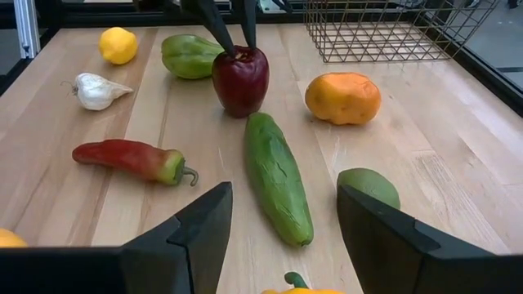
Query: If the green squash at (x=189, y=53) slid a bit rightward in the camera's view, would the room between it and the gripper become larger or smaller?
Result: smaller
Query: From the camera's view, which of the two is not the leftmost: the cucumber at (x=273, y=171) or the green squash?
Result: the cucumber
